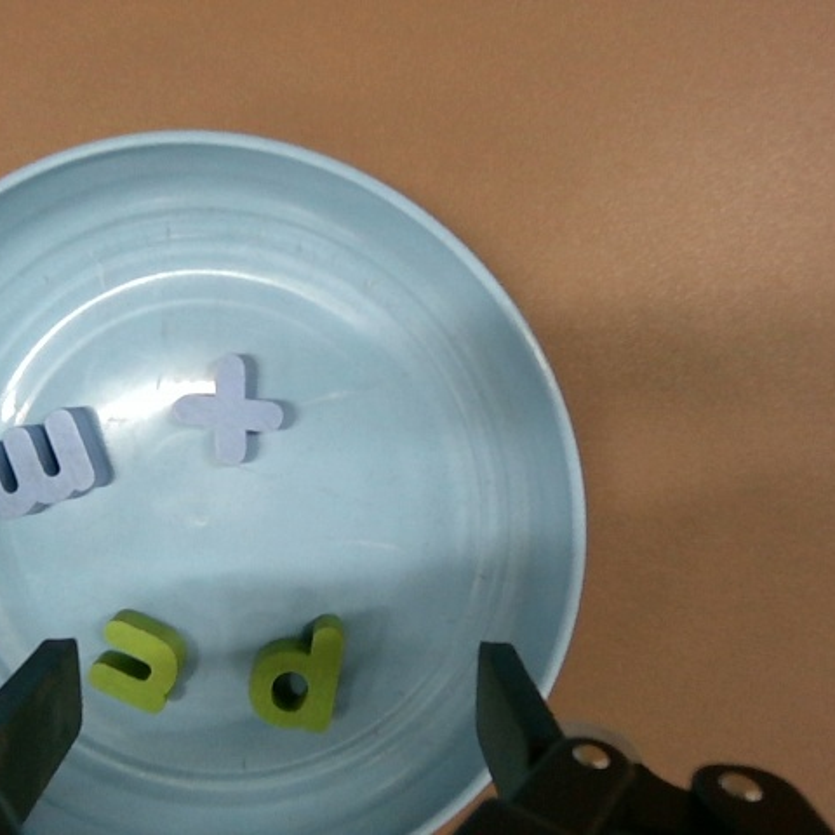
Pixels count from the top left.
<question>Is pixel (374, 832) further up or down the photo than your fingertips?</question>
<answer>Down.</answer>
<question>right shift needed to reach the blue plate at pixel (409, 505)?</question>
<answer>Yes.</answer>
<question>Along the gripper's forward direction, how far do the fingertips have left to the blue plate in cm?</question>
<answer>2.7cm.</answer>
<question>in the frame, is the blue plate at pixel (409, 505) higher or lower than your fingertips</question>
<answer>Higher.</answer>
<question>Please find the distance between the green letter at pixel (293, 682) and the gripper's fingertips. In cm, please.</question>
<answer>3.2cm.</answer>
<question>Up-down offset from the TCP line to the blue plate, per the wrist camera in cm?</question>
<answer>3.8cm up.</answer>
